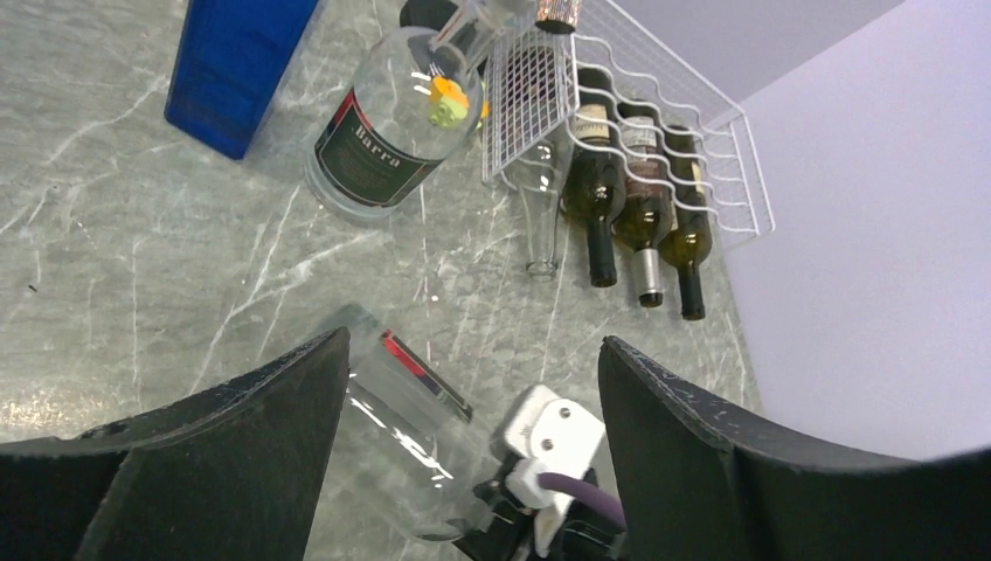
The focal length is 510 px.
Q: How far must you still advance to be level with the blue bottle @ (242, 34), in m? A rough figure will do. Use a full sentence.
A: The approach-axis offset between the TCP and the blue bottle @ (242, 34) is 0.22 m.
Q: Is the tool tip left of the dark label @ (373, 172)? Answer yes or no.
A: No
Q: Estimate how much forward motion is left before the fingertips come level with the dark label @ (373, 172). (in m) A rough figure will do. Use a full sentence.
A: The approach-axis offset between the TCP and the dark label @ (373, 172) is 0.22 m.
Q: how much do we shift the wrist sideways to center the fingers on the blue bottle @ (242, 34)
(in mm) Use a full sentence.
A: Lining my fingers up with the blue bottle @ (242, 34) takes a sideways move of 147 mm to the left.
